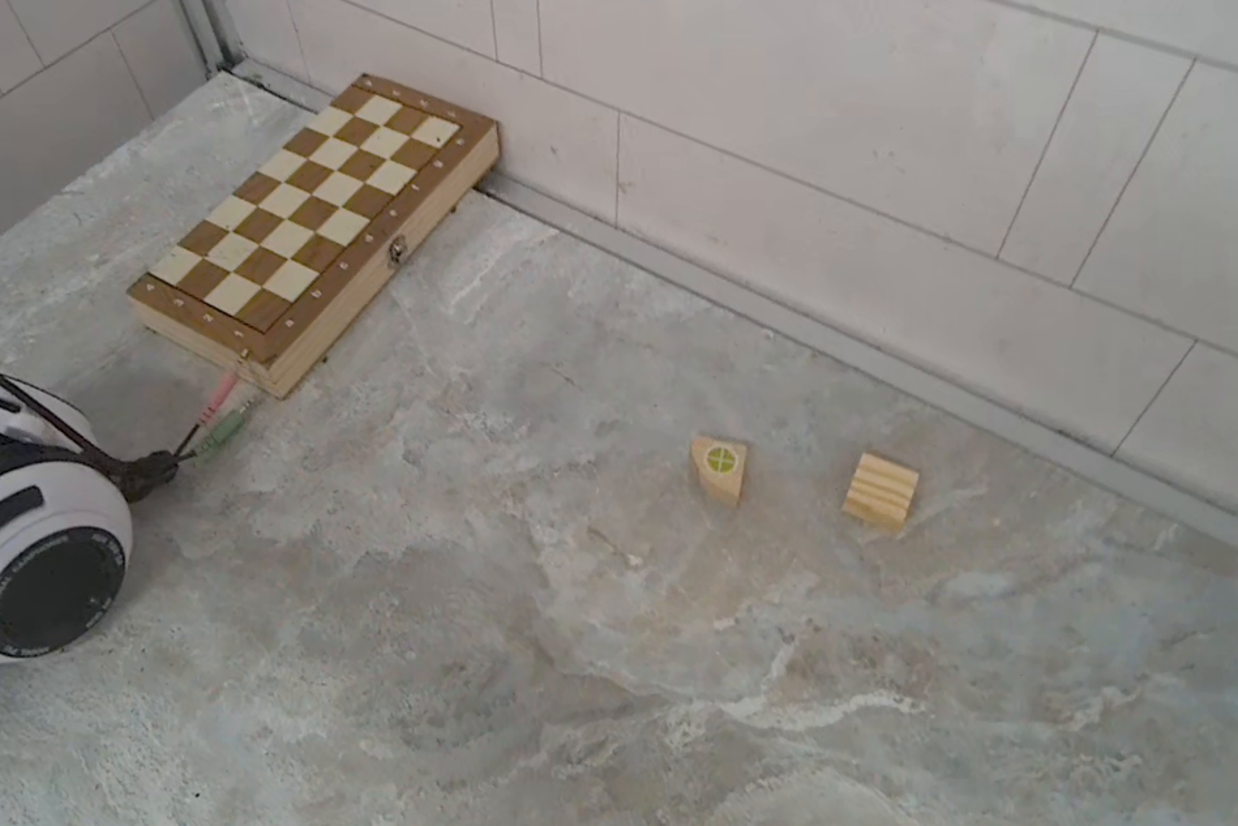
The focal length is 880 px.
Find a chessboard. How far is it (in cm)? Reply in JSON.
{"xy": [271, 277], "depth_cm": 54.7}
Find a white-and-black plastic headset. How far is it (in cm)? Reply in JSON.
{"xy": [1, 565], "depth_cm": 38.6}
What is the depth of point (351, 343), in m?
0.553
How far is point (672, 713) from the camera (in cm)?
41.4
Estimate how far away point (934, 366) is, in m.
0.529
